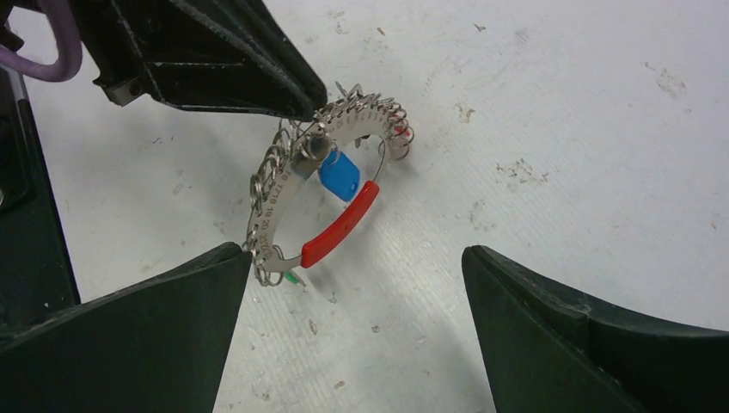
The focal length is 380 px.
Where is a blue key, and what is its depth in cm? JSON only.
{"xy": [338, 172], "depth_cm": 20.7}
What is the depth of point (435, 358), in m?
0.246
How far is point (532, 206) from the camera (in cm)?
27.4
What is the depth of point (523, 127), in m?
0.300
